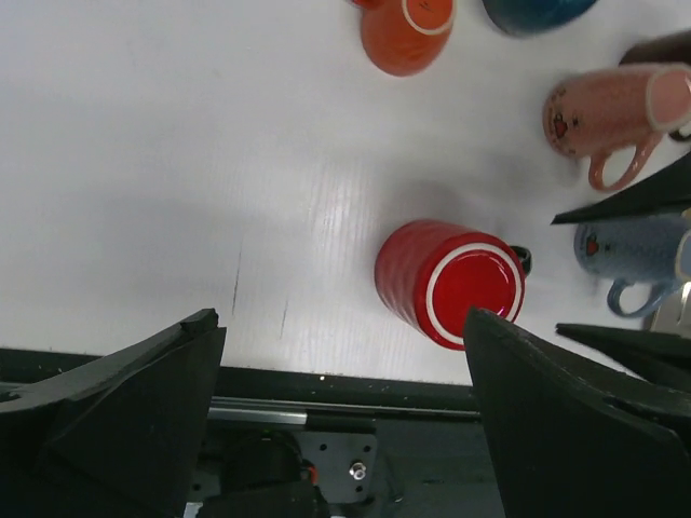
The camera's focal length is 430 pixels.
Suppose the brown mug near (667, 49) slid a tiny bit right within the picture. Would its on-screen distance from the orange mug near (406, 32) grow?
Yes.
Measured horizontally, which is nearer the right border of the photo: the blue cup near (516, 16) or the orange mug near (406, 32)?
The blue cup.
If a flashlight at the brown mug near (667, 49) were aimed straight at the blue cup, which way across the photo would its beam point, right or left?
Left.
